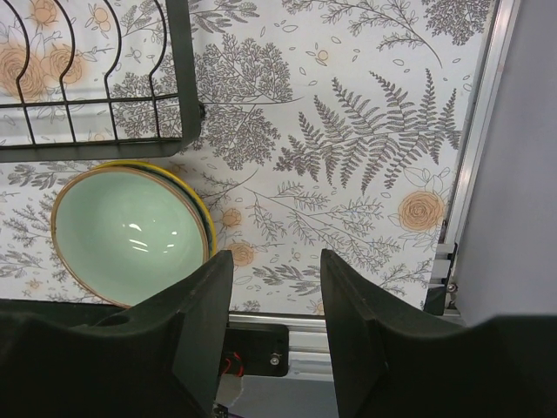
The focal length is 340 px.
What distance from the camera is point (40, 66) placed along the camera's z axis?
0.279m

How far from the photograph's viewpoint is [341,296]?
0.325 ft

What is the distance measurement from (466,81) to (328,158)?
0.122 metres

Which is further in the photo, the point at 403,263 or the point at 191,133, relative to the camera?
the point at 403,263

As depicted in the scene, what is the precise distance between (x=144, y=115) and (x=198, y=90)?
0.173ft

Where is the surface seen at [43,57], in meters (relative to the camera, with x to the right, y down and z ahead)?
(-0.193, -0.127, 0.276)

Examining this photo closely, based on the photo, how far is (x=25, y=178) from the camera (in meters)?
0.320

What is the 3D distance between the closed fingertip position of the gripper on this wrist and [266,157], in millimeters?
164

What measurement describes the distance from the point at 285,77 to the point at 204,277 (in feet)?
0.691

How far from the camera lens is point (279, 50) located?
264 mm

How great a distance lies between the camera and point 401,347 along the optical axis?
0.167 feet

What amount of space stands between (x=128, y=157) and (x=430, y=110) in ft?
0.769

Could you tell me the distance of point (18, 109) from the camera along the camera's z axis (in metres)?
0.294

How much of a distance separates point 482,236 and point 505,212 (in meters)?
0.040

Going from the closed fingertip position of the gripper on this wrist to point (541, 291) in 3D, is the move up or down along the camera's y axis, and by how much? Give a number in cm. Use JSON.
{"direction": "down", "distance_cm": 3.9}

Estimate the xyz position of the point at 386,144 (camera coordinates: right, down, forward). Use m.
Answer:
(0.091, -0.057, 0.288)

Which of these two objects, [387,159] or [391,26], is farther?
[387,159]

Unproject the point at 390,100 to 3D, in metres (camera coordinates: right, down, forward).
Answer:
(0.090, -0.090, 0.274)

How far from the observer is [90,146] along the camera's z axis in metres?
0.275

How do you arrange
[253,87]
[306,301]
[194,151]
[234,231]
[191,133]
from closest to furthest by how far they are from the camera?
[191,133]
[253,87]
[194,151]
[234,231]
[306,301]

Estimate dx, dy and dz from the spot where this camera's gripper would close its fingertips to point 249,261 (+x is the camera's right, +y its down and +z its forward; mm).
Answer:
(-28, 29, 192)

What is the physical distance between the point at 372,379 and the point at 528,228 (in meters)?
0.268

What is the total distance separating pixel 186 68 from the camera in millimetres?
233

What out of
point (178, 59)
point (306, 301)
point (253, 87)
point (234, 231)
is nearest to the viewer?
point (178, 59)

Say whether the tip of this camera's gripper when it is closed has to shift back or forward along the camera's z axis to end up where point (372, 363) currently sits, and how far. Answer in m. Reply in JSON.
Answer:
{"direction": "back", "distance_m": 0.082}

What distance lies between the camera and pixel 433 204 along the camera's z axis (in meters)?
0.306

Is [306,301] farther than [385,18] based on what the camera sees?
Yes
